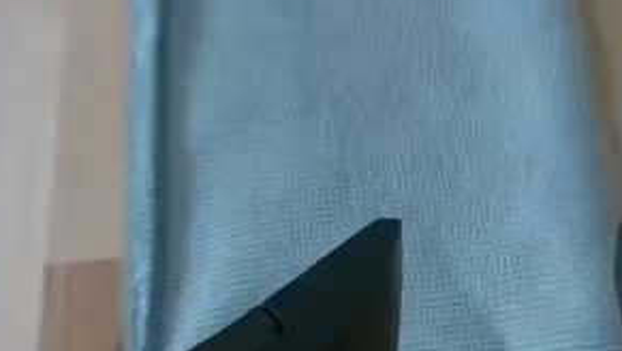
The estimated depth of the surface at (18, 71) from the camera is 259 mm.
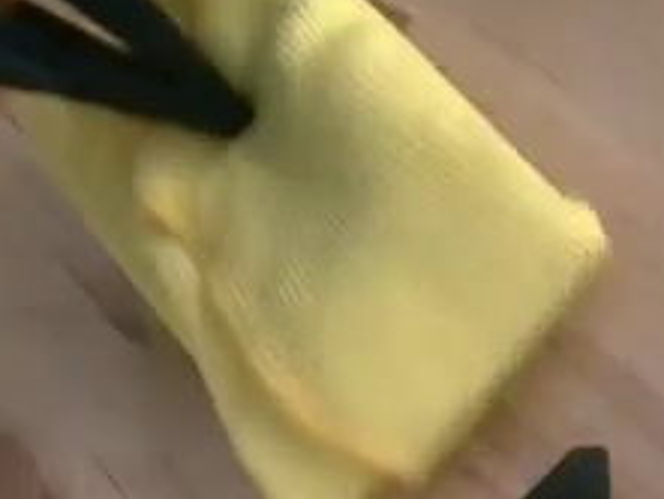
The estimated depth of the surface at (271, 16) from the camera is 234 mm.
